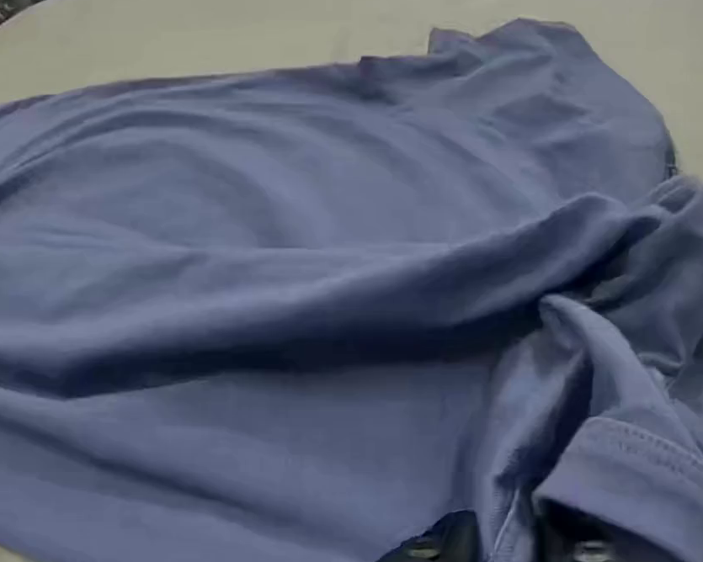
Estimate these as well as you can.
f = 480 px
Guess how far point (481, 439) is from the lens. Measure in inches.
Point (481, 439) sits about 4.7 in away.

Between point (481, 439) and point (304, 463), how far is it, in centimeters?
Looks like 5.1 cm.

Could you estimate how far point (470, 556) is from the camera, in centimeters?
Point (470, 556) sits about 8.2 cm away.

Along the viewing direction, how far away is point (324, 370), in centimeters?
Estimated at 15.1 cm.

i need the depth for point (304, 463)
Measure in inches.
The depth is 5.2 in.

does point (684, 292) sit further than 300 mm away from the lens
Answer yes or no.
no

